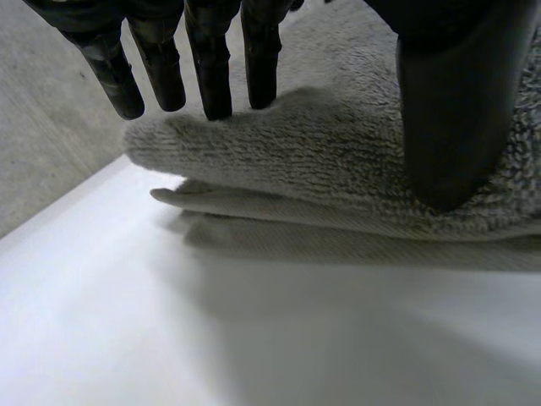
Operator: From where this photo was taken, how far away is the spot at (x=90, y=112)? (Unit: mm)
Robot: Estimated at 601 mm.
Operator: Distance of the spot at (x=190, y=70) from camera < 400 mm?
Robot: No.
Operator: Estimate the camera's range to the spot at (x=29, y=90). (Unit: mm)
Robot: Roughly 543 mm from the viewpoint.
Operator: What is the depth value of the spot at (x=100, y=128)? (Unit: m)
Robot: Approximately 0.614 m.
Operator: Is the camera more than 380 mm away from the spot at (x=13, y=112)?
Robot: Yes.
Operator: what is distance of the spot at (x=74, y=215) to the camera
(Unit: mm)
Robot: The spot at (x=74, y=215) sits about 401 mm away.
